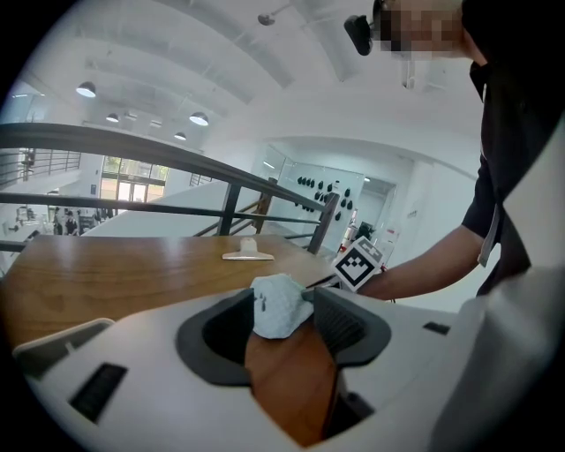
- range to the point at (326, 225): 200 centimeters.
- the point at (187, 139) depth estimate: 408 centimeters.
- more remote of the point at (282, 269) and the point at (264, 202): The point at (264, 202).
- depth of the point at (240, 281): 31 centimeters.
- the point at (402, 201) depth (from camera): 258 centimeters.
- the point at (238, 208) depth from viewpoint: 243 centimeters.
- d(the point at (264, 202), the point at (240, 281)): 256 centimeters.
